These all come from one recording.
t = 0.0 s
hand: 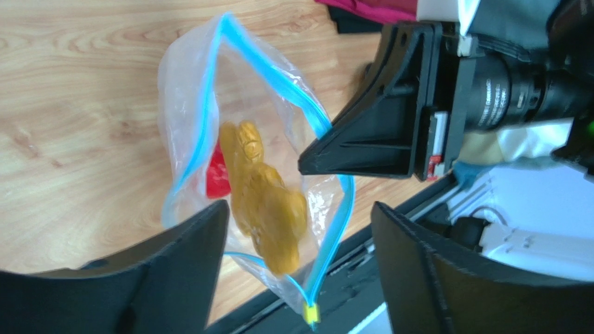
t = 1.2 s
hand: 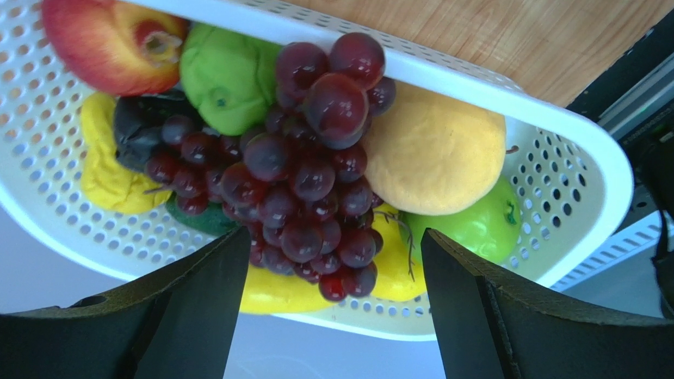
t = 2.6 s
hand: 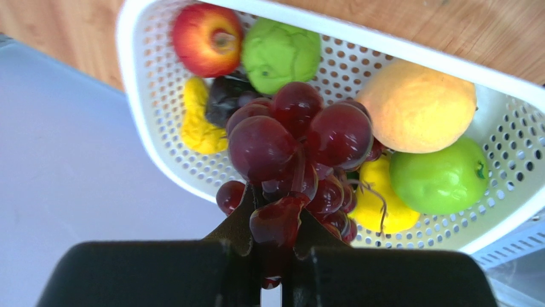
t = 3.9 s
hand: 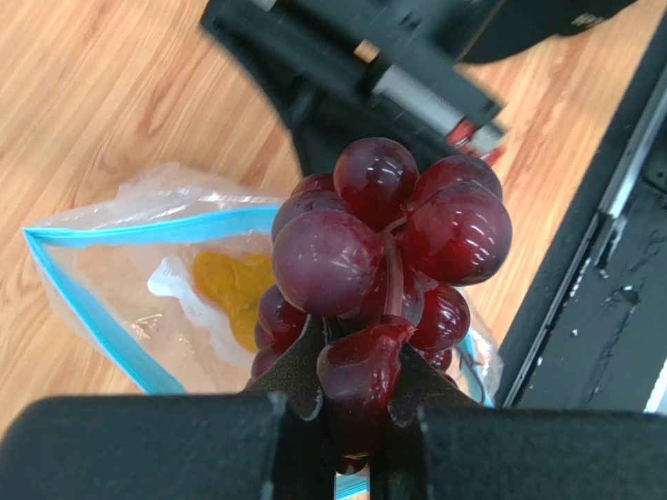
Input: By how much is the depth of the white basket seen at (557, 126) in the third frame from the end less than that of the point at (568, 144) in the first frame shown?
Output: 70 millimetres
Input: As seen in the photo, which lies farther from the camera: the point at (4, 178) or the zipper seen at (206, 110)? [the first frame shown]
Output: the point at (4, 178)
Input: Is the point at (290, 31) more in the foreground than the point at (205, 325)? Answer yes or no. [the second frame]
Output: no
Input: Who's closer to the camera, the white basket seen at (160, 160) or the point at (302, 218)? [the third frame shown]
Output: the point at (302, 218)
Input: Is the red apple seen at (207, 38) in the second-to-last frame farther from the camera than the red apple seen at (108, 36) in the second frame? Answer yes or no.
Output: yes
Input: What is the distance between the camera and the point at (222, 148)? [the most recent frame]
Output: 388 millimetres
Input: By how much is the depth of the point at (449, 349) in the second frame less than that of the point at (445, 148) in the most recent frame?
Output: 32 millimetres
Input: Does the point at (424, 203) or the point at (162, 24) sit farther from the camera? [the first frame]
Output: the point at (424, 203)
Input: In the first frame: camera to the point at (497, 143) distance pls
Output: 588 millimetres
